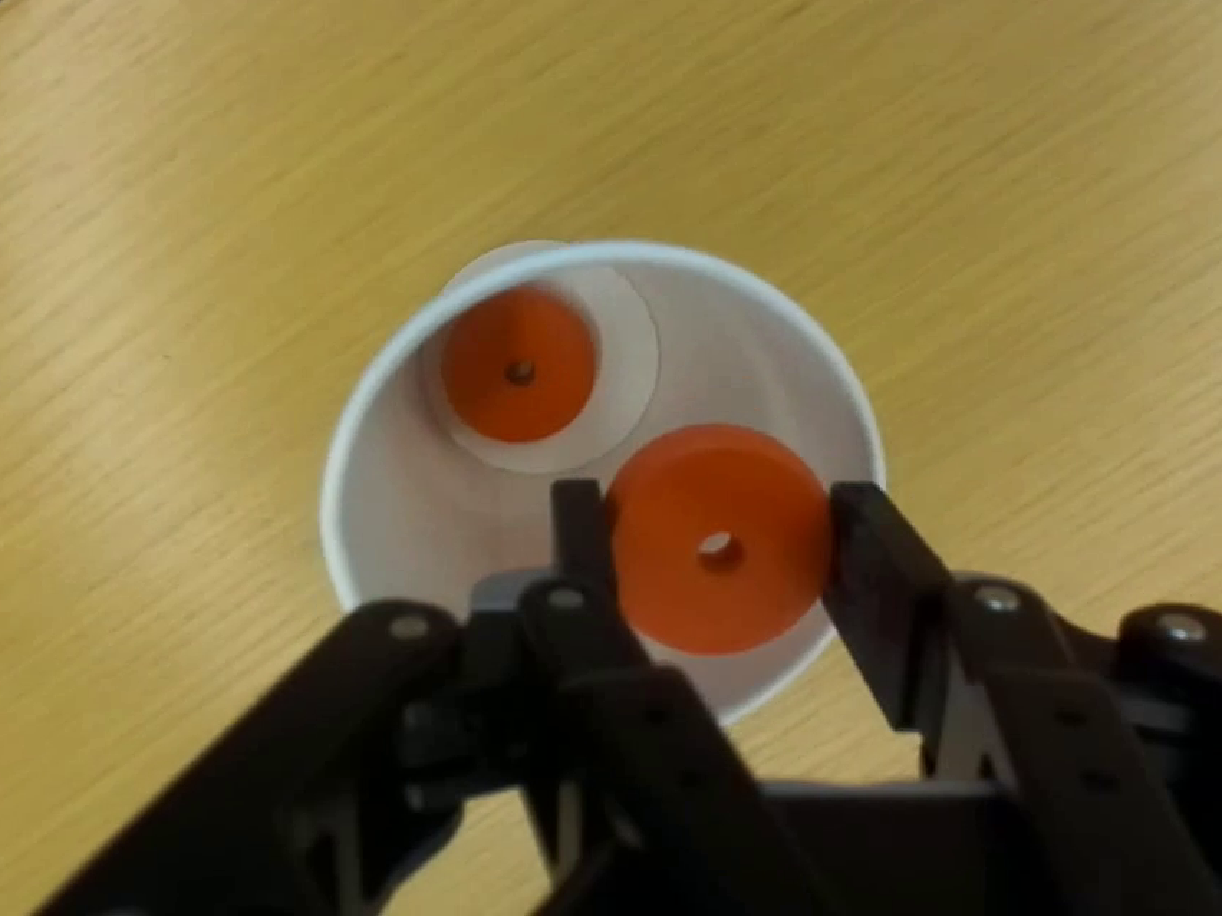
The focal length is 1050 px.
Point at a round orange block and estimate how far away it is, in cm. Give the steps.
Pixel: (781, 560)
Opposite edges: (715, 423), (727, 653)
Apparent span = √((727 − 715)² + (653 − 423)²) = 230 px
True span ≈ 3.6 cm
Distance from the camera = focal length × true span ÷ apparent span = 1050 × 3.6 ÷ 230 = 16.4 cm
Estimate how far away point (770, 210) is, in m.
0.262
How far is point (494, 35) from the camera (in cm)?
24.4
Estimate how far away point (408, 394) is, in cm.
22.7
